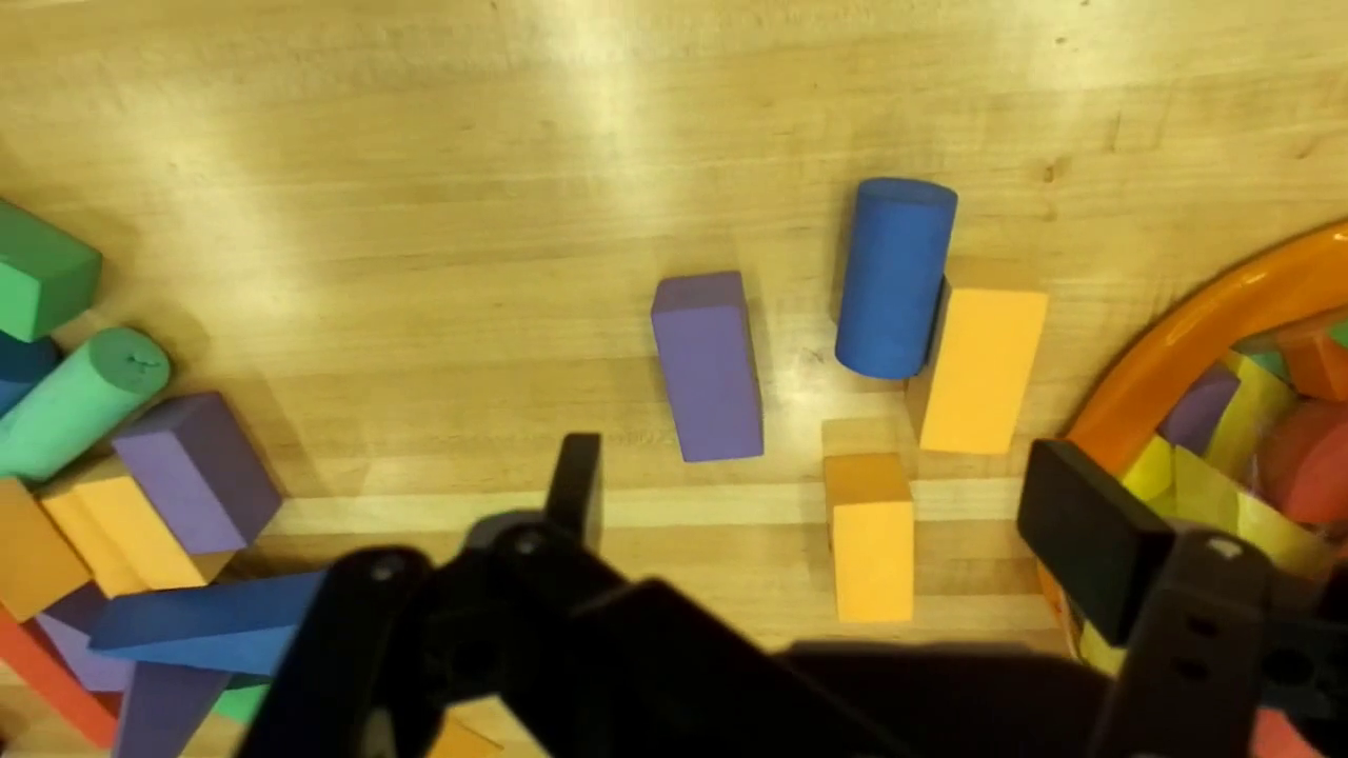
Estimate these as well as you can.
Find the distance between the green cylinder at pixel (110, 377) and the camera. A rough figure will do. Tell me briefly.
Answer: About 14 inches.
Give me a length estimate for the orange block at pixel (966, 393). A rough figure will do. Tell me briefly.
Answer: 3 inches or so.
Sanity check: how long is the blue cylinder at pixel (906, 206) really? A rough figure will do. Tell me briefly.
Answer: About 3 inches.
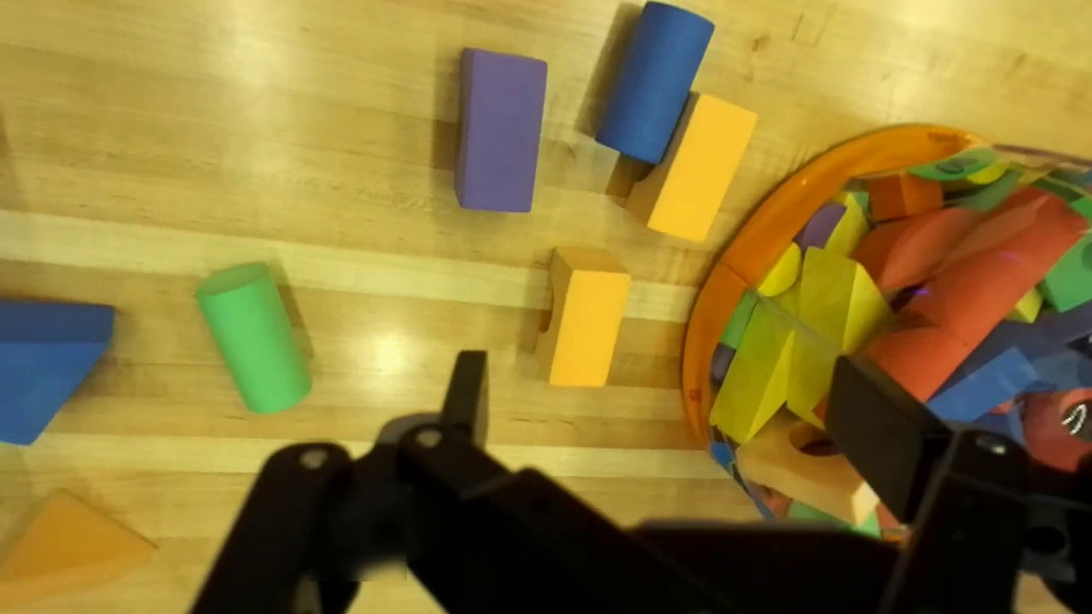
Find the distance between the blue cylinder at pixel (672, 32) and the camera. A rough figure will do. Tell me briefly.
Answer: About 12 inches.
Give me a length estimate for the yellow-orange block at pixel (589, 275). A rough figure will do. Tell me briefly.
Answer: 3 inches or so.
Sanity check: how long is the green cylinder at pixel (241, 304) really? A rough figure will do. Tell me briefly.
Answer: About 3 inches.
